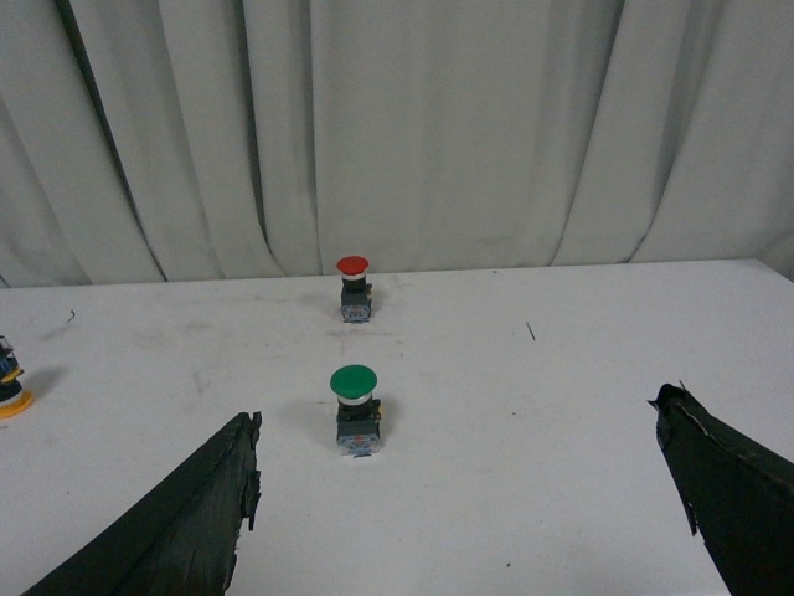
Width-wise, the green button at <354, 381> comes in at 3.8cm.
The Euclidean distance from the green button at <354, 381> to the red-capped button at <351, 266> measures 21.3cm.
